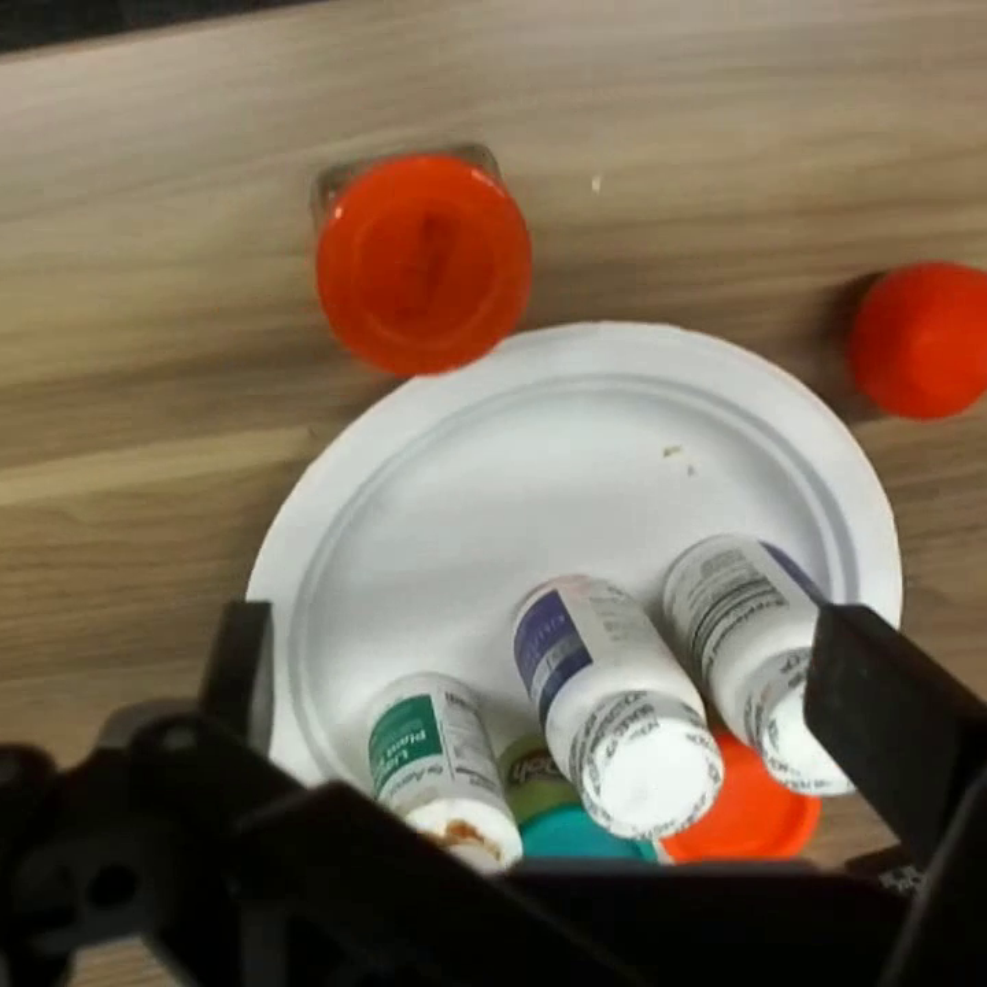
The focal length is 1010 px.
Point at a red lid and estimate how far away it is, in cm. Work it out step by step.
Pixel: (427, 255)
Endpoints: (424, 155), (424, 373)
Span in pixels = 373 − 155 = 218 px
Actual span ≈ 4.2 cm
Distance = focal length × actual span / span in pixels = 1010 × 4.2 / 218 = 19.5 cm
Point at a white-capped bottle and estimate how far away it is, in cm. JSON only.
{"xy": [738, 598], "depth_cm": 30.4}
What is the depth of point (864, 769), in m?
0.143
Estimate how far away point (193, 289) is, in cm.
30.6
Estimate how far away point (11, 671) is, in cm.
35.0
